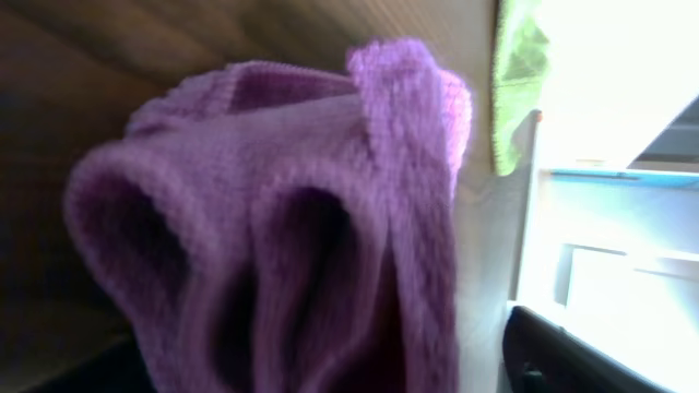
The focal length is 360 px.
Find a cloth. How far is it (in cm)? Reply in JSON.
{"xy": [258, 216], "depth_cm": 5.3}
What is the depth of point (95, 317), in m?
0.075
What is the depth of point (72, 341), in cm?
7.2
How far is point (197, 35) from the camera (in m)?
0.088
